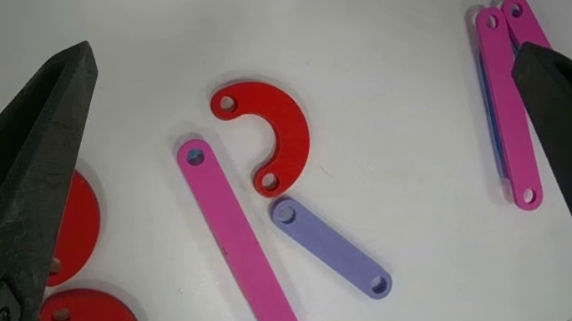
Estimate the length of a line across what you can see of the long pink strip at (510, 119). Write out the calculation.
True span ≈ 12.9 cm
Edges: (488, 8), (529, 209)
Apparent span = √((529 − 488)² + (209 − 8)²) = 205 px
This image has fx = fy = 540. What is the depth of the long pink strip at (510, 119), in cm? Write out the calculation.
Depth = focal length × true span / apparent span = 540 × 12.9 / 205 = 34.0 cm
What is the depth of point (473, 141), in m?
0.342
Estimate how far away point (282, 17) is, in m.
0.320
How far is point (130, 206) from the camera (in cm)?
29.6
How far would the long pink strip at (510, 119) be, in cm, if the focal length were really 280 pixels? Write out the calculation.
Depth = focal length × true span / apparent span = 280 × 12.9 / 205 = 17.6 cm
